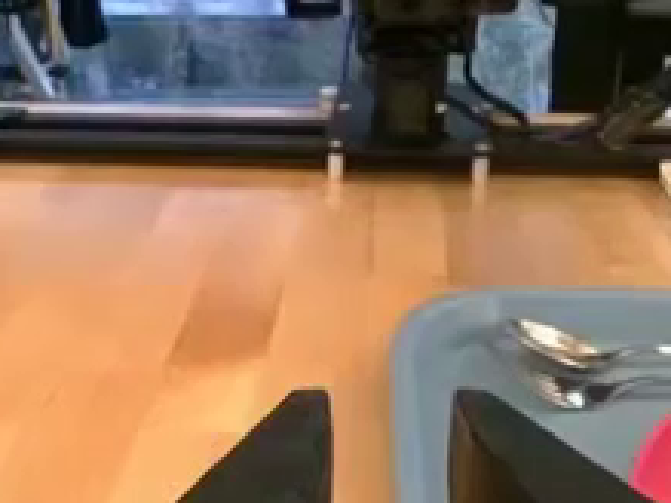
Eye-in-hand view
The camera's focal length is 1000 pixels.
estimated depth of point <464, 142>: 0.77 m.
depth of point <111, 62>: 3.34 m.
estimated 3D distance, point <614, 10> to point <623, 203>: 0.52 m.
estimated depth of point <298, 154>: 0.79 m.
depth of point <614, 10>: 1.18 m.
